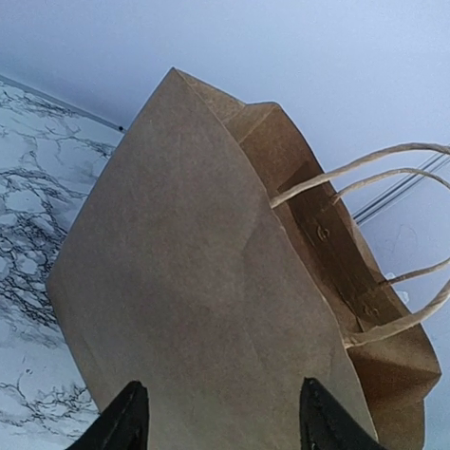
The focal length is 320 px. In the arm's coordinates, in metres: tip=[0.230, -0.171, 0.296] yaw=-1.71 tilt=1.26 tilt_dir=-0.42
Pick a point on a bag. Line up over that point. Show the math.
Bag: at (188, 286)
Where the gripper would land: (48, 423)
Offset right in the picture ≈ 0.016 m
Offset up in the picture ≈ 0.071 m
Picture right, in the arm's axes = (cos(yaw), sin(yaw)) = (cos(-1.71), sin(-1.71)) = (-0.139, -0.990)
Picture up, in the arm's axes = (-sin(yaw), cos(yaw)) = (0.990, -0.139)
Move = offset right × picture right + offset up × picture up = 0.016 × (-0.139, -0.990) + 0.071 × (0.990, -0.139) = (0.068, -0.026) m
Target = tip + move = (0.230, -0.171) + (0.068, -0.026) = (0.298, -0.197) m
Length of the move = √(0.068² + (-0.026)²) = 0.073 m
Lined up to begin with (within 0.02 m)? 0.073 ≥ 0.02, so no
